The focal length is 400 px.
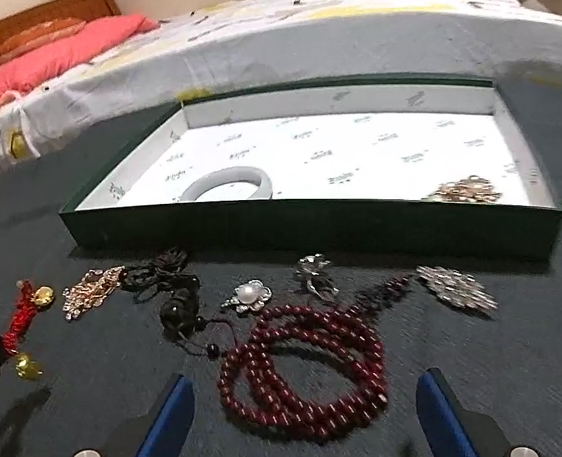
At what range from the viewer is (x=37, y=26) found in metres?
1.24

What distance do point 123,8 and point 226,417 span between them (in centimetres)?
255.2

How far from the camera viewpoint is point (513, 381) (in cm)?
13.3

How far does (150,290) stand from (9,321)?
4.97 inches

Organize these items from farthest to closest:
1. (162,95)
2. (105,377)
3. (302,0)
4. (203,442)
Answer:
(302,0) → (162,95) → (105,377) → (203,442)

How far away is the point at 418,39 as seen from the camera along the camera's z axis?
513 mm

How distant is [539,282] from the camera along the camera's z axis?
169 mm

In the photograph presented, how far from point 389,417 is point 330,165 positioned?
0.663 ft

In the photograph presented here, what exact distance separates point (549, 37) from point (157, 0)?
2162mm

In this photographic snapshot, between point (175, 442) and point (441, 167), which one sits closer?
point (175, 442)

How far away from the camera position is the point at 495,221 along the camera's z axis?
0.571 feet

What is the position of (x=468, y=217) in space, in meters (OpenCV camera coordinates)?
(0.091, -0.007, 0.178)

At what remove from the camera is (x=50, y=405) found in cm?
17.1

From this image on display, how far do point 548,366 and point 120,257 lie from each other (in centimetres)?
26.4

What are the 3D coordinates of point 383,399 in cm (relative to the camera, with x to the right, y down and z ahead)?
(3.9, 6.4, 13.7)

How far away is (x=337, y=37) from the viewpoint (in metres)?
0.55

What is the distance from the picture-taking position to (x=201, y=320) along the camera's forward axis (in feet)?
0.63

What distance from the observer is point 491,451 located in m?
0.07

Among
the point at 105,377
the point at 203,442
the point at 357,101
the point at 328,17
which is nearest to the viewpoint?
the point at 203,442

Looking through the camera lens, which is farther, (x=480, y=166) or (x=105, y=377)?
(x=480, y=166)

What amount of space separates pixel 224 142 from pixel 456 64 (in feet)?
1.22

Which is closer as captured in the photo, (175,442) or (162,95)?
(175,442)

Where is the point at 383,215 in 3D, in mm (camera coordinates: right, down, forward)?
(51, -7, 192)
